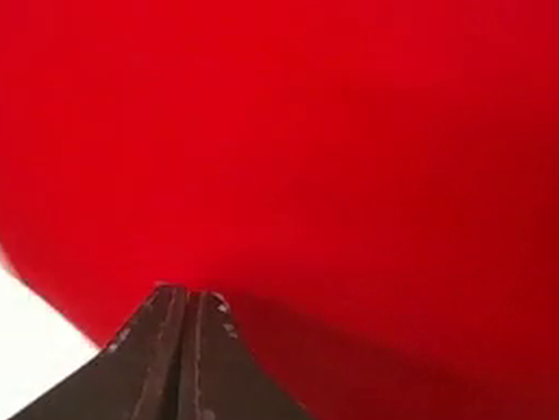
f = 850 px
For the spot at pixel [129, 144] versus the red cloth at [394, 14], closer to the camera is the red cloth at [394, 14].
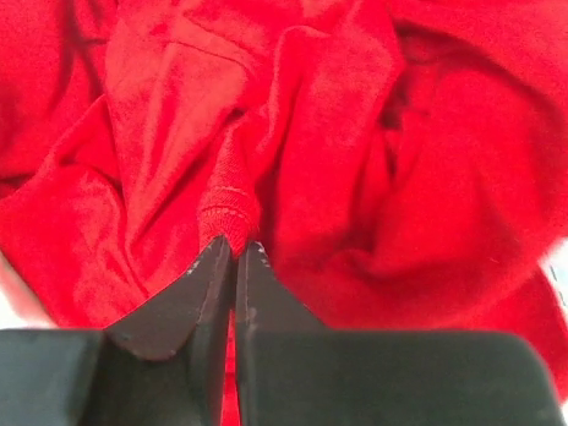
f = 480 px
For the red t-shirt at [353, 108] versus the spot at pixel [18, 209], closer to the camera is the red t-shirt at [353, 108].
